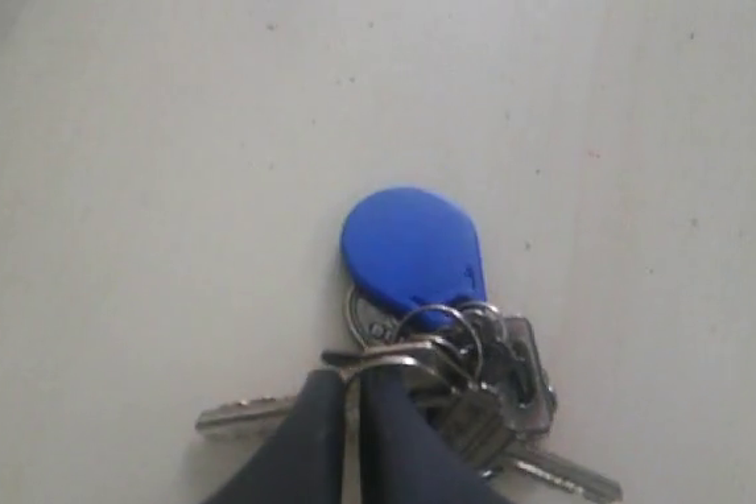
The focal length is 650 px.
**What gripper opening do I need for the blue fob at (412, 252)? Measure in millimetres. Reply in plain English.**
From the image, the width of the blue fob at (412, 252) is estimated at 31 millimetres.

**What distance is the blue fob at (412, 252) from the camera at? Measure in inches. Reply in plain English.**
The blue fob at (412, 252) is at a depth of 5.6 inches.

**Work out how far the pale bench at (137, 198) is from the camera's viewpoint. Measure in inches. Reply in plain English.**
From the viewpoint of this photo, the pale bench at (137, 198) is 6.2 inches away.

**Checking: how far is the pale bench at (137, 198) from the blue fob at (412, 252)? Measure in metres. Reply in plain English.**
The distance of the pale bench at (137, 198) from the blue fob at (412, 252) is about 0.068 metres.

